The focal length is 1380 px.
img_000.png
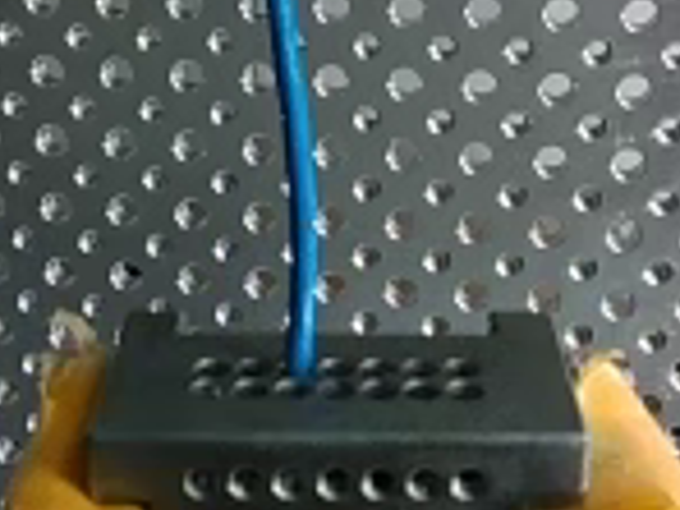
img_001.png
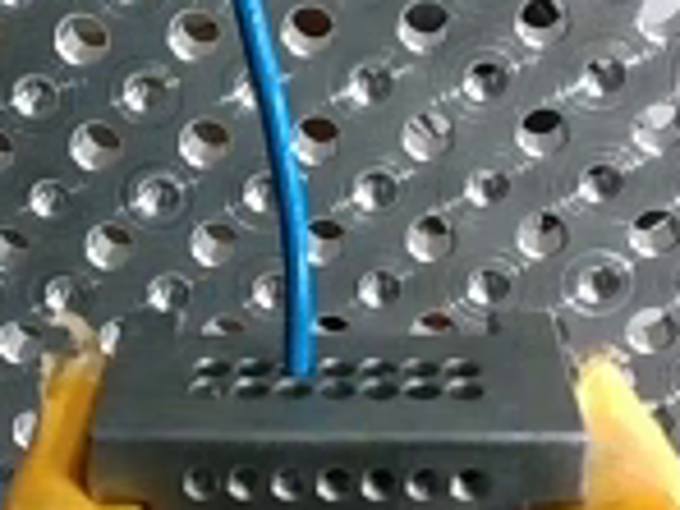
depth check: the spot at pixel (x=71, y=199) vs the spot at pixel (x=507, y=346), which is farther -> spot at pixel (x=71, y=199)
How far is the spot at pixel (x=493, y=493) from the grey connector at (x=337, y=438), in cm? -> 1.4
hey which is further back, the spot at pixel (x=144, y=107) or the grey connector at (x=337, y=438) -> spot at pixel (x=144, y=107)
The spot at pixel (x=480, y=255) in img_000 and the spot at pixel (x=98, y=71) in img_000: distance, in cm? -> 11.7
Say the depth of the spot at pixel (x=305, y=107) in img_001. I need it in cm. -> 24.4
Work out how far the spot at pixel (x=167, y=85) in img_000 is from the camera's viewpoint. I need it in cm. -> 37.8
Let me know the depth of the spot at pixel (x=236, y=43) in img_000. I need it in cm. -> 37.0
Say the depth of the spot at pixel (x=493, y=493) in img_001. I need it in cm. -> 11.5
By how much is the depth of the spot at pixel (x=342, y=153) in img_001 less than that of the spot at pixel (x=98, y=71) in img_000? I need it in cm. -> 13.2
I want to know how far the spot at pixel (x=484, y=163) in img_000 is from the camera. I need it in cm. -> 37.7
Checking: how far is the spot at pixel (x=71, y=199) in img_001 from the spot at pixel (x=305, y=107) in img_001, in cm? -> 4.8
